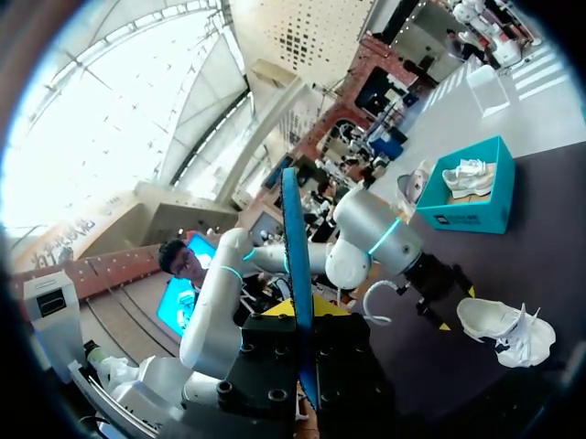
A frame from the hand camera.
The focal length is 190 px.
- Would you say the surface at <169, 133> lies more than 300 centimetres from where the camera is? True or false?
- true
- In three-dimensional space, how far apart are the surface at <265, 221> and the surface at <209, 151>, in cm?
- approx. 362 centimetres
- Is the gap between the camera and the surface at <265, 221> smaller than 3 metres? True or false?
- false
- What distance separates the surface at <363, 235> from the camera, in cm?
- approx. 35 centimetres
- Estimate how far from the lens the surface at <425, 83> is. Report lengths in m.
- approx. 4.18 metres
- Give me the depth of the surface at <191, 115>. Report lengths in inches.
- approx. 191 inches
